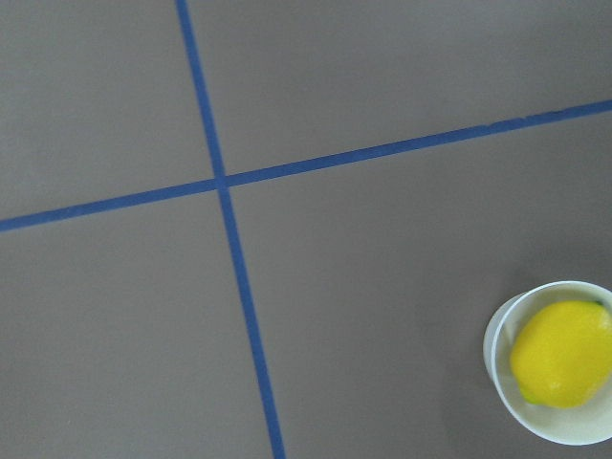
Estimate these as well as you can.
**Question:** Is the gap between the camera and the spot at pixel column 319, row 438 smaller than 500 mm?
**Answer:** yes

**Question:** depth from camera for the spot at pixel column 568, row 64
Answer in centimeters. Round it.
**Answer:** 39 cm

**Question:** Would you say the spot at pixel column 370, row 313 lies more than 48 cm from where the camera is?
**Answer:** no

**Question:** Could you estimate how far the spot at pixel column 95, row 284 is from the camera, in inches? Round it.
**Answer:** 15 in

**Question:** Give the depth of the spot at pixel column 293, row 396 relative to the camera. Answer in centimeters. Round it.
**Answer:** 37 cm

